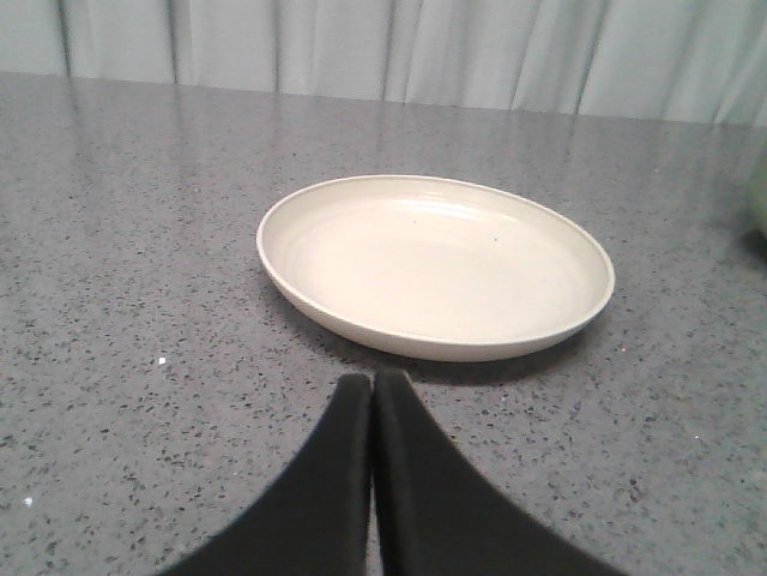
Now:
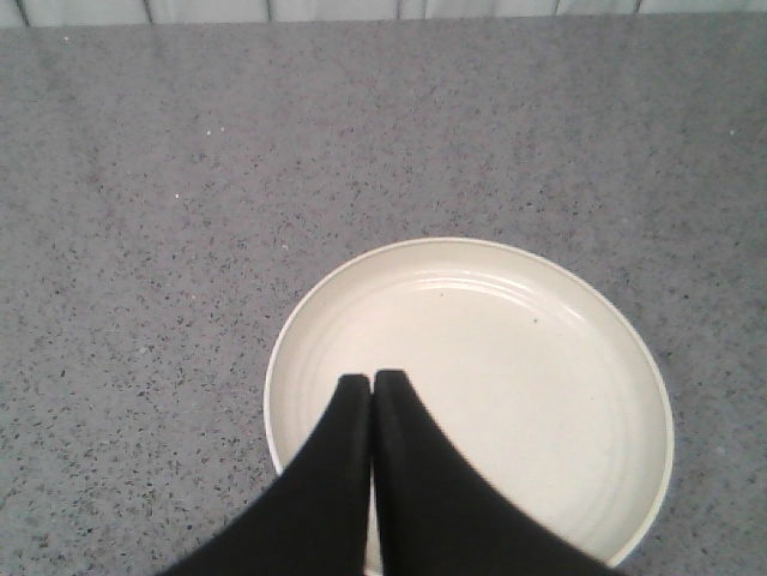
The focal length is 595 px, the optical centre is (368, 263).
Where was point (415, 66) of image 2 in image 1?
[394, 123]
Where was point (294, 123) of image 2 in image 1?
[290, 140]
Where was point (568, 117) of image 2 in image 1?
[521, 154]
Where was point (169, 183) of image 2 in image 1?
[177, 158]
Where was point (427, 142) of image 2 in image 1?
[403, 156]
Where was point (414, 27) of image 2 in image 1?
[395, 106]
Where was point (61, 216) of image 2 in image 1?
[78, 167]
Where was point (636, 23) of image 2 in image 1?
[577, 118]
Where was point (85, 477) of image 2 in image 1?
[73, 296]
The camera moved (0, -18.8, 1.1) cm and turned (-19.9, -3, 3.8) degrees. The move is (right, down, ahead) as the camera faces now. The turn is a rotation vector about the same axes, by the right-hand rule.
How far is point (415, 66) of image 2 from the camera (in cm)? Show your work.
Match in image 1: (394, 123)
Lens distortion: small
Corrected for the turn = (394, 123) rotated by (19.9, 3, -3.8) degrees = (414, -129)
Parallax in y = -129 - 66 = -195 px
Pixels from centre = -129 - 263 = -392 px
Depth = (focal length * move down - pixels from centre * move ahead) / parallax = (595 * (-18.8) - (-392) * 1.1) / (-195) = (-11186 - (-431.2)) / (-195) = -10754.8 / (-195) = 55.2 cm
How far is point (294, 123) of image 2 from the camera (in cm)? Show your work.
Match in image 1: (290, 140)
Lens distortion: small
Corrected for the turn = (290, 140) rotated by (19.9, 3, -3.8) degrees = (296, -95)
Parallax in y = -95 - 123 = -218 px
Pixels from centre = -95 - 263 = -358 px
Depth = (focal length * move down - pixels from centre * move ahead) / parallax = (595 * (-18.8) - (-358) * 1.1) / (-218) = (-11186 - (-393.8)) / (-218) = -10792.2 / (-218) = 49.5 cm
